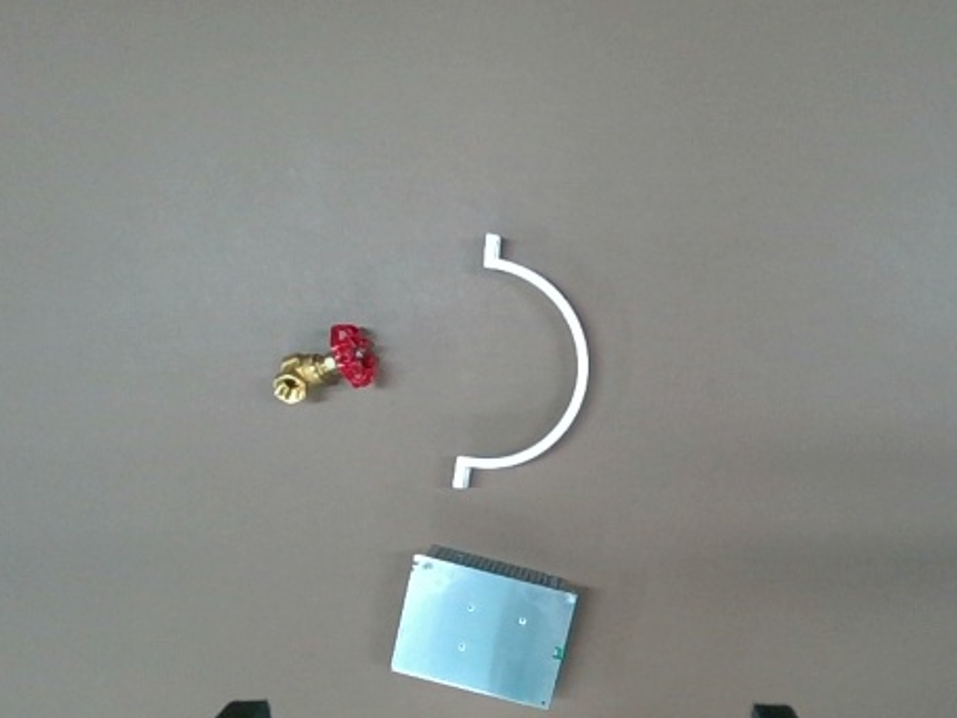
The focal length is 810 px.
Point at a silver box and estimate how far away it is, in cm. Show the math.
Location: (486, 622)
Endpoints: (404, 606), (565, 646)
Apparent span = √((565 - 404)² + (646 - 606)²) = 166 px
Real span ≈ 12.9 cm
Depth = focal length · real span / apparent span = 810 · 12.9 / 166 = 62.9 cm
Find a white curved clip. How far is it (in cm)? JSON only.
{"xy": [539, 281], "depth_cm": 61.6}
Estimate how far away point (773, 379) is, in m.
0.637
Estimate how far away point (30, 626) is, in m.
0.695
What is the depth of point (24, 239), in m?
0.655
